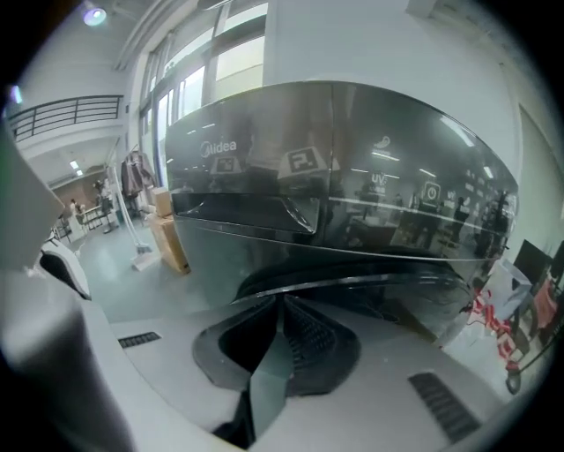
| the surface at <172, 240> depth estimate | 0.814 meters |
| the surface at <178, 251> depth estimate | 0.869 meters |
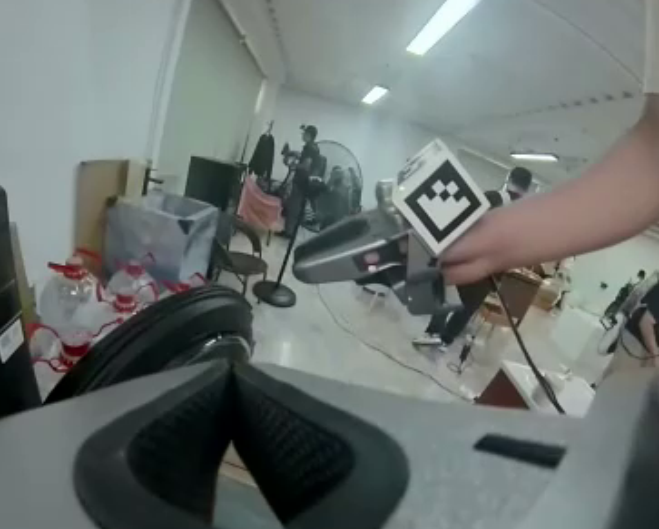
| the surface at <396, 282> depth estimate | 0.290 meters |
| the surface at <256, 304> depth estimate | 2.346 meters |
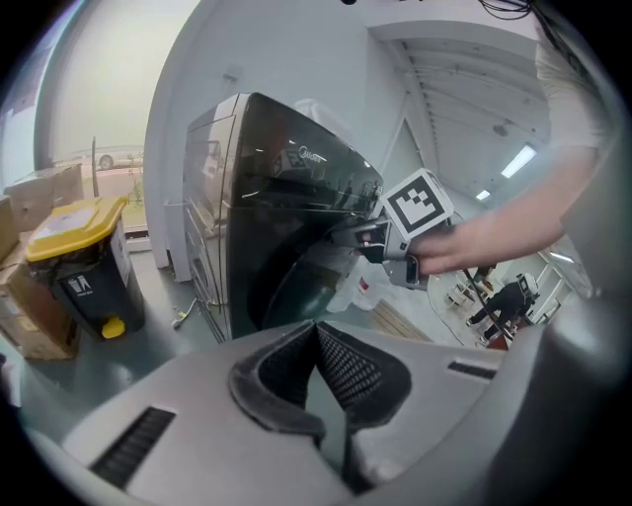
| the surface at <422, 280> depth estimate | 0.194 meters |
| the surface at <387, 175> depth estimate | 2.511 meters |
